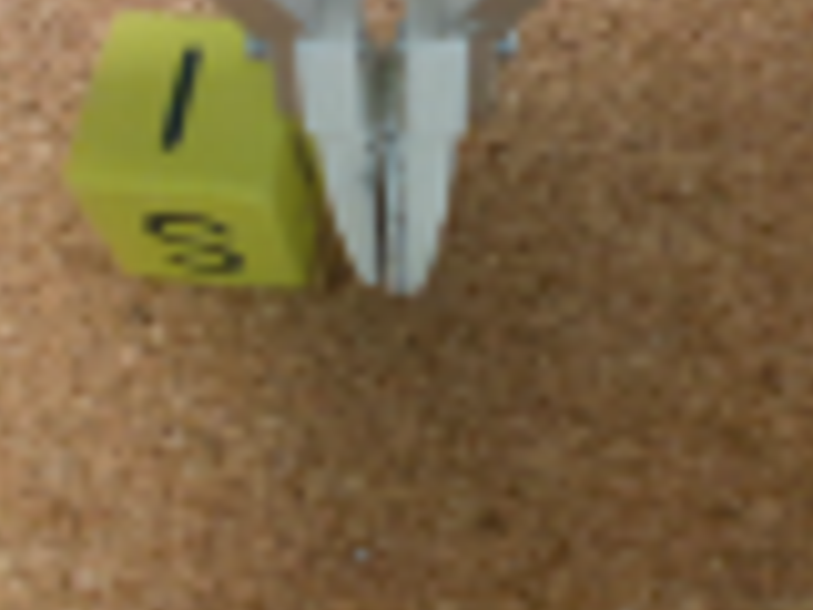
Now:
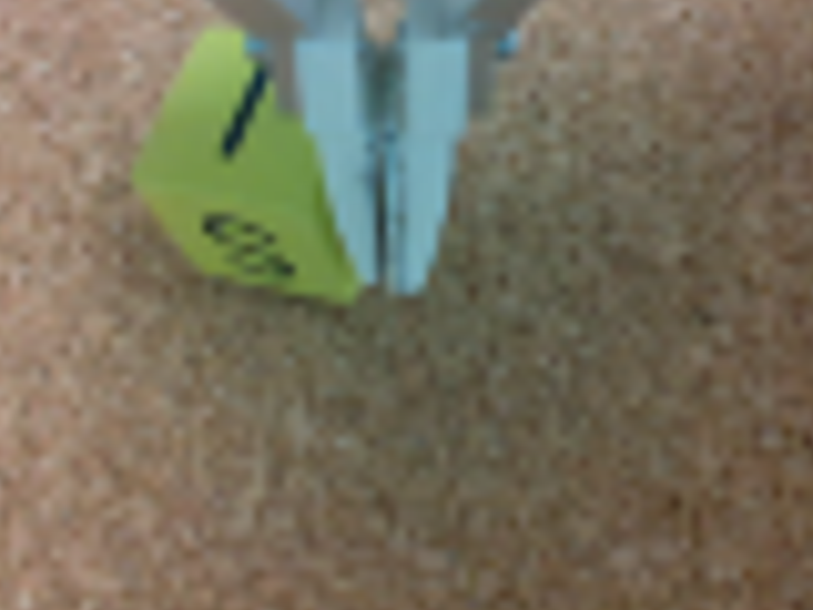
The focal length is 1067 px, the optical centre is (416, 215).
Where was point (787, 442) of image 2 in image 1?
[189, 443]
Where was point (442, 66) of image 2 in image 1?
moved
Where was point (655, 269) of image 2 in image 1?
[105, 266]
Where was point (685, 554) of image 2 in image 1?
[55, 560]
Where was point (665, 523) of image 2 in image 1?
[44, 528]
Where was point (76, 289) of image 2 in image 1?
out of view
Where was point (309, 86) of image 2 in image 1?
moved
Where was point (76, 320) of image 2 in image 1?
out of view
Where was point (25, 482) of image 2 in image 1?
out of view
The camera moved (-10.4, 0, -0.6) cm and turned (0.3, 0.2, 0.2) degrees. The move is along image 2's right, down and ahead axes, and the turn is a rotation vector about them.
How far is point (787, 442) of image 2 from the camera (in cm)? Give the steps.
In image 1: (189, 443)
Lens distortion: small
Without the rotation = (189, 443) rotated by (-0.3, -0.2, -0.2) degrees = (186, 450)
Shift in x = 186 - 787 = -601 px
Pixels from centre = 186 - 416 = -230 px
Depth = (focal length * move right - pixels from centre * move ahead) / shift = (1067 * (-10.4) - (-230) * (-0.6)) / (-601) = (-11096.8 - 138) / (-601) = -11234.8 / (-601) = 18.7 cm
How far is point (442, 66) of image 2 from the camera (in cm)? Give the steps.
In image 1: it moved, so can't triangulate
Depth by eye ~ 20.0 cm
